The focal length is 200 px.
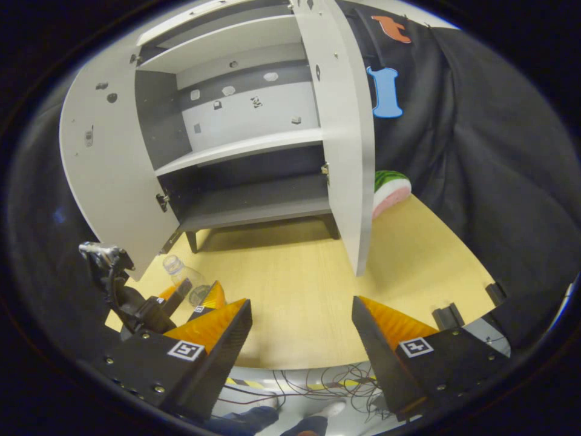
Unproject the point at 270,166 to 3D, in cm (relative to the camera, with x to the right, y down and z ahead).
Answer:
(-7.5, -22.1, 70.2)

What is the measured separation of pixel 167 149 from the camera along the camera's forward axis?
497mm

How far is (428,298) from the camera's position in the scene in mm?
312

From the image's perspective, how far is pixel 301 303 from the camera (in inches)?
15.54

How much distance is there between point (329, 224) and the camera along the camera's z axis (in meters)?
0.575

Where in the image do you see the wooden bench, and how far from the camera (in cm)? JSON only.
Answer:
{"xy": [298, 290], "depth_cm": 42.5}

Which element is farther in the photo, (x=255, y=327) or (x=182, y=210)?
(x=182, y=210)

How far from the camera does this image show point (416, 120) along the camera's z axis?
1.916 feet

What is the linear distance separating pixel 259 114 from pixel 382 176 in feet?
1.582

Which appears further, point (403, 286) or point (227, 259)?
point (227, 259)

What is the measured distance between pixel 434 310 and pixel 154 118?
0.937m

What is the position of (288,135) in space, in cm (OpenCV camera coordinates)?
(-0.7, -24.3, 46.0)

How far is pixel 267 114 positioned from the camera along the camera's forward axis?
59.0 cm

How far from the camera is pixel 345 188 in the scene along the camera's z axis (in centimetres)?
27.6

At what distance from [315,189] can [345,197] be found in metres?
0.315

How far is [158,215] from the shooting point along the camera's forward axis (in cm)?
45.3

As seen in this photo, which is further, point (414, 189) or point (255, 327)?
point (414, 189)

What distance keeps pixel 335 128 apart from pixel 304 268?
0.378 m
